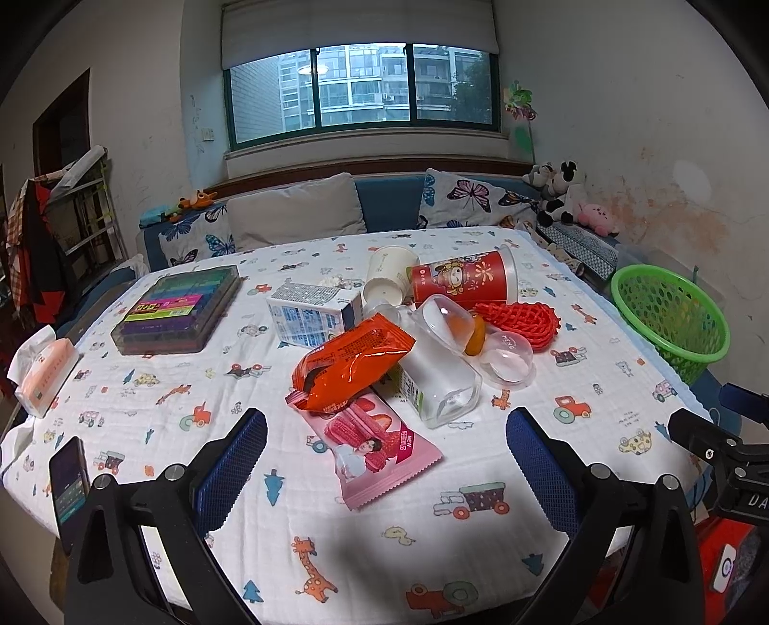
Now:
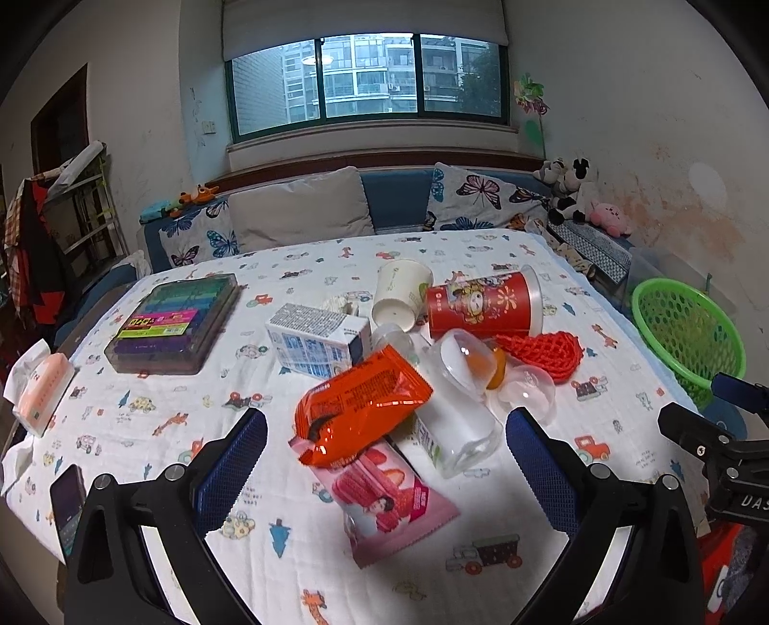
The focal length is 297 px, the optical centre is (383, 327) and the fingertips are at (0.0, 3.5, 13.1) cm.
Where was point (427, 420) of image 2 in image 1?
[412, 375]
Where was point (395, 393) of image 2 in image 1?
[382, 346]
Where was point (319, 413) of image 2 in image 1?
[314, 367]
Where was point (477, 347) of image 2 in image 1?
[455, 308]
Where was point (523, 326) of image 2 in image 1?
[500, 297]
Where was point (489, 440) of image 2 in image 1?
[472, 395]
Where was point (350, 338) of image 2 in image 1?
[342, 305]
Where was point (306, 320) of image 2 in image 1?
[303, 294]
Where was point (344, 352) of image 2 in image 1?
[337, 318]
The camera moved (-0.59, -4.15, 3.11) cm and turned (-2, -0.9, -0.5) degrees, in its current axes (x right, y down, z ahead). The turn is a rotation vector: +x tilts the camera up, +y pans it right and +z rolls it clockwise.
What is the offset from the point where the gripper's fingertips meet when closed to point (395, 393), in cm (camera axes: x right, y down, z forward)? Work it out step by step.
Same point in image 1: (382, 346)
Lens distortion: small
Corrected for the turn = (382, 346) rotated by (2, 0.9, 0.5) degrees = (387, 336)
Parallax in y = 336 - 393 = -57 px
Pixels from centre = 336 - 327 = 9 px
Depth = (focal length * move down - pixels from centre * move ahead) / parallax = (297 * (-4.15) - 9 * 3.11) / (-57) = (-1232.55 - 27.99) / (-57) = -1260.54 / (-57) = 22.1 cm
Right of the camera = (x - centre x) * depth / focal length = (395 - 383) * 22.1 / 297 = 0.9 cm
Down from the camera = (y - centre y) * depth / focal length = (393 - 327) * 22.1 / 297 = 4.9 cm
Offset = (right, down, depth) - fingertips = (0.9, 4.9, 22.1) - (0.0, 3.5, 13.1) = (0.9, 1.4, 9.0) cm
Between the fingers? no
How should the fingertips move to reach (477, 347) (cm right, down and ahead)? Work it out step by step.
Same point in image 1: (455, 308)
Lens distortion: small
Corrected for the turn = (455, 308) rotated by (2, 0.9, 0.5) degrees = (460, 298)
Parallax in y = 298 - 347 = -49 px
Pixels from centre = 298 - 327 = -29 px
Depth = (focal length * move down - pixels from centre * move ahead) / parallax = (297 * (-4.15) - (-29) * 3.11) / (-49) = (-1232.55 - (-90.19)) / (-49) = -1142.36 / (-49) = 23.3 cm
Right of the camera ~ 7.6 cm
Down from the camera ~ 1.6 cm
Offset = (right, down, depth) - fingertips = (7.6, 1.6, 23.3) - (0.0, 3.5, 13.1) = (7.6, -1.9, 10.2) cm
Between the fingers? no
